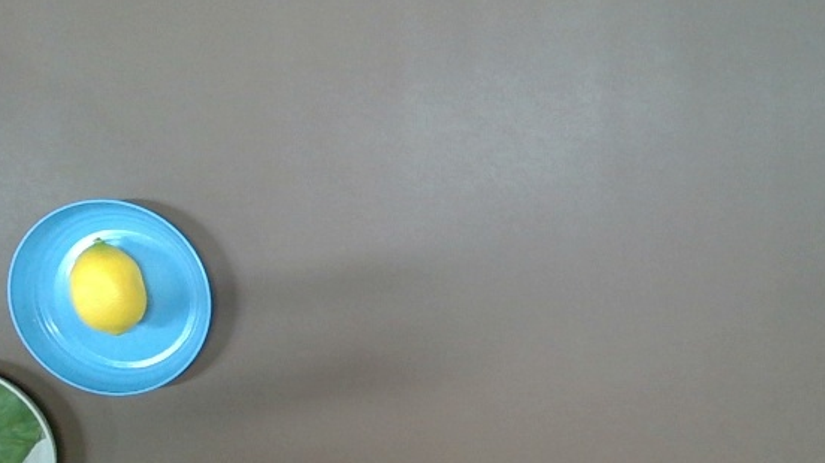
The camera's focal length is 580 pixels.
Between the blue plate located at (138,362) and the lemon, the bigger one in real life is the blue plate.
For horizontal centring in the image, the lemon has to move to the right.
Toward the blue plate located at (138,362), the lemon must move in the image in this vertical direction: down.
To be in the horizontal centre of the wrist-camera image, the blue plate located at (138,362) would need to be nudged to the right.
